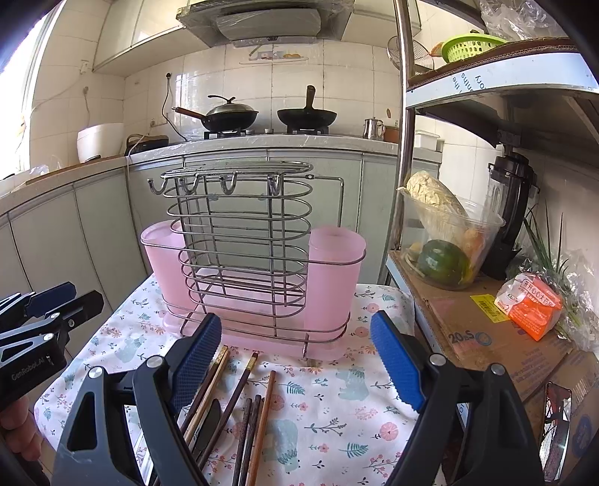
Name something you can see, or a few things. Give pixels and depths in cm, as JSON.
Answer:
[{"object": "tabletop", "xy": [337, 419], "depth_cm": 20.5}, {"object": "pink holder", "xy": [330, 277], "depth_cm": 22.0}]

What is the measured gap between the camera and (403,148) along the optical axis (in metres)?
0.437

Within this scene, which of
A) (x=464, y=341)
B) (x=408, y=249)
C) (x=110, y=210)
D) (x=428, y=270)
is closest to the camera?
(x=464, y=341)

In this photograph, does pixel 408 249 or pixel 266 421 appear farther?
pixel 408 249

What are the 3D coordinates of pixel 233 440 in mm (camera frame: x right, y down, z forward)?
(-67, 194, 175)

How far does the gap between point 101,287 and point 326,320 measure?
3.568ft

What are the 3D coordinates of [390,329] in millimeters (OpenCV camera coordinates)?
(42, 34, 94)

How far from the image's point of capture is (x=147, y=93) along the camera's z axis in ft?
3.717

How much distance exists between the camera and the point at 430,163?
85.1 centimetres

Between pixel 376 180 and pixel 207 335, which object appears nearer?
pixel 207 335

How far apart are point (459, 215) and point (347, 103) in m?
1.223

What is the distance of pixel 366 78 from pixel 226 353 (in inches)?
63.88

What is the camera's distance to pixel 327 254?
212mm

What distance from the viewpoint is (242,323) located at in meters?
0.293

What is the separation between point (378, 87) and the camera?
114.4 cm

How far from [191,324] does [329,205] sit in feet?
2.620

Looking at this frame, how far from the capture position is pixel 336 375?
261 mm

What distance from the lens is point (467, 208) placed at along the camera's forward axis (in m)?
0.420
